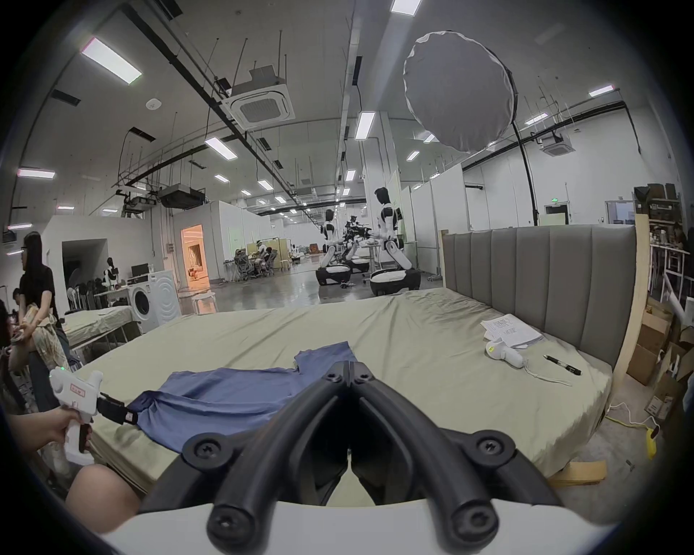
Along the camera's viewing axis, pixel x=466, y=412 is 0.30 metres out.
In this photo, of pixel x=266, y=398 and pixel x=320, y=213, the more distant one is pixel x=320, y=213.
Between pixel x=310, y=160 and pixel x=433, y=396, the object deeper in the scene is pixel x=310, y=160.
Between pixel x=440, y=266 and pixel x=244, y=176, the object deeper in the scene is pixel x=244, y=176.
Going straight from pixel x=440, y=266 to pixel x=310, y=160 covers 7.67 metres.
